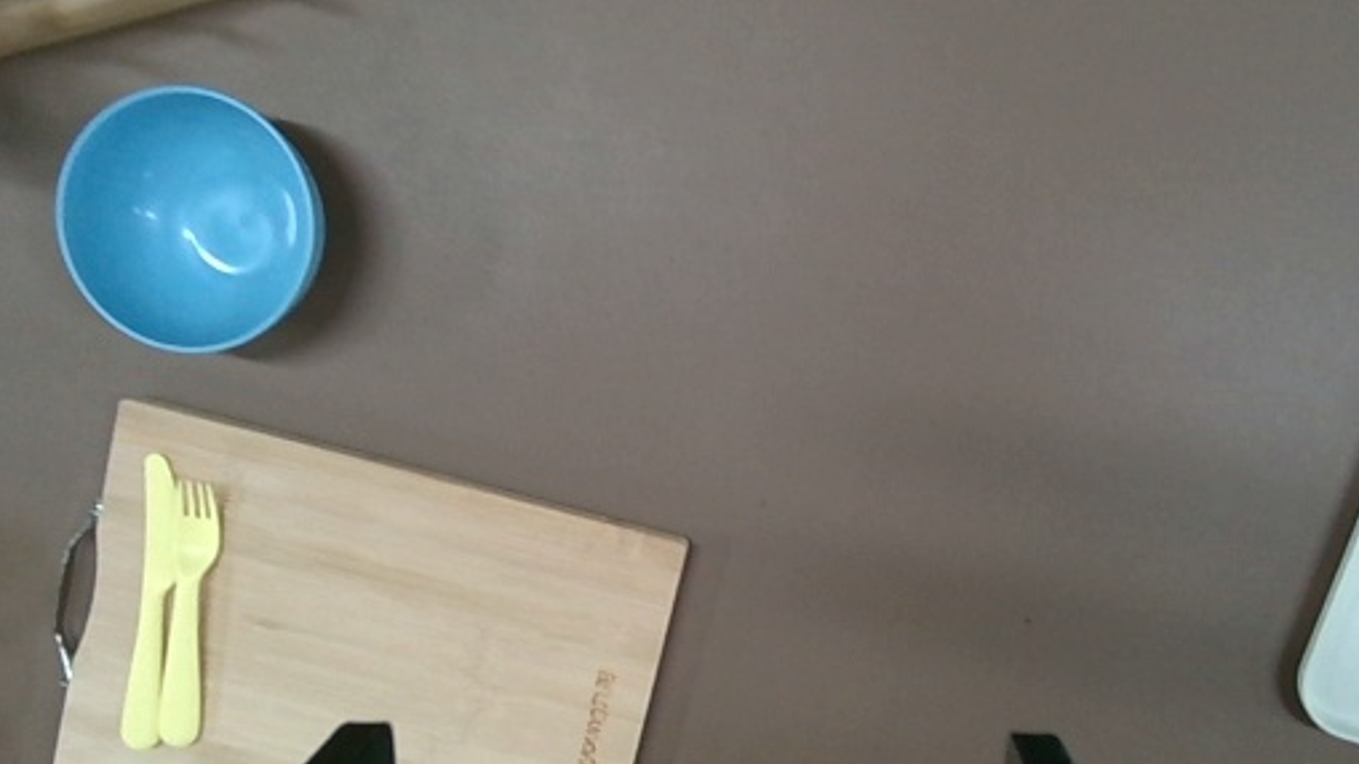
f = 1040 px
Q: How far away does the cutlery sit from the point where this was shot, in cm? Round it. Answer in a sentence.
A: It's roughly 58 cm from the lens.
Q: Edge to edge, how wide is the blue bowl, in cm? Round it. Tell me briefly.
A: roughly 13 cm
Q: Quick check: how far is the board at (415, 655) from the cutlery at (185, 634), in cm? Round it. Tell me briefly.
A: About 13 cm, straight-line.
